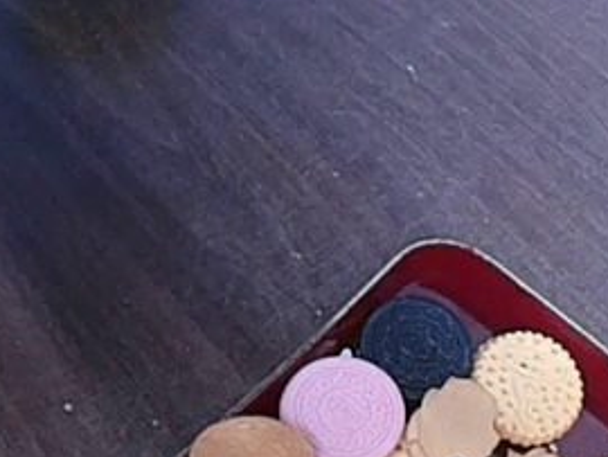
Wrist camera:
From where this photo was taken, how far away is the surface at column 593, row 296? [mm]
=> 340 mm
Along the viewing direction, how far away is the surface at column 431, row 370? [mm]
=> 288 mm
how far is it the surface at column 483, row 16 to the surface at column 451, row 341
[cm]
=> 23.2 cm
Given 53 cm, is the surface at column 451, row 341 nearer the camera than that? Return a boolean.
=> true
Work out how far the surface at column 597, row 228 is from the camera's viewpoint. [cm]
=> 36.4 cm
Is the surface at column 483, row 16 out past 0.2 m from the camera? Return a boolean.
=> true
